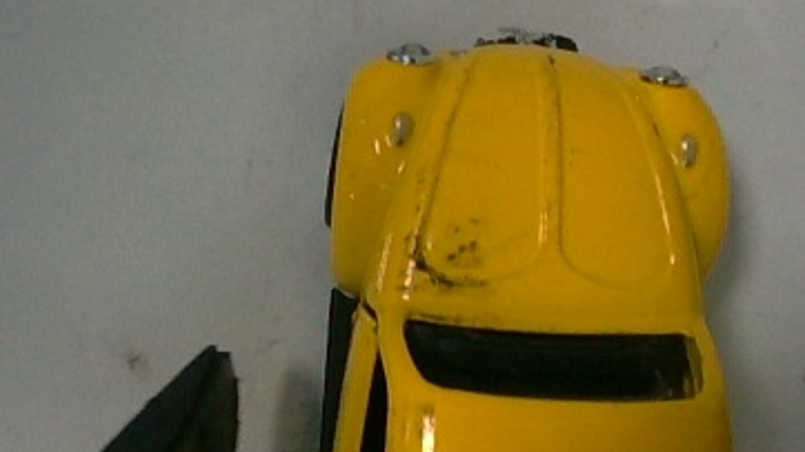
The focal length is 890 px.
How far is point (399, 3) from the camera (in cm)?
13.8
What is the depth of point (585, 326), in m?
0.093
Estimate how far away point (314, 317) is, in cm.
12.7
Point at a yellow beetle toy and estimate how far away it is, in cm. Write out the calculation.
Position in the image: (534, 281)
Endpoints: (328, 356), (717, 356)
Size in the image = 717 - 328 = 389 px
Actual size ≈ 4.5 cm
Distance = focal length × actual size / size in the image = 890 × 4.5 / 389 = 10.3 cm
